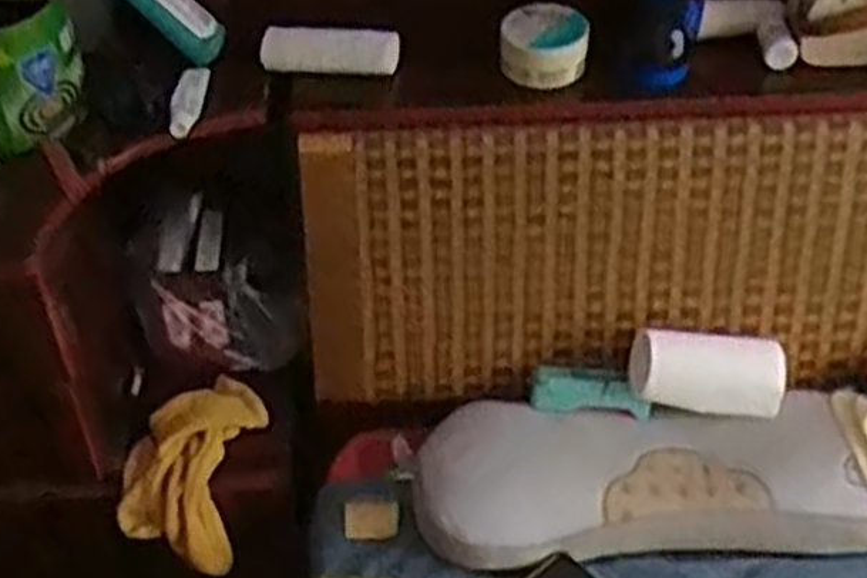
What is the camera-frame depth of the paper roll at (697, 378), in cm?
107.7
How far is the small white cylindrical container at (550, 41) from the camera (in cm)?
103.6
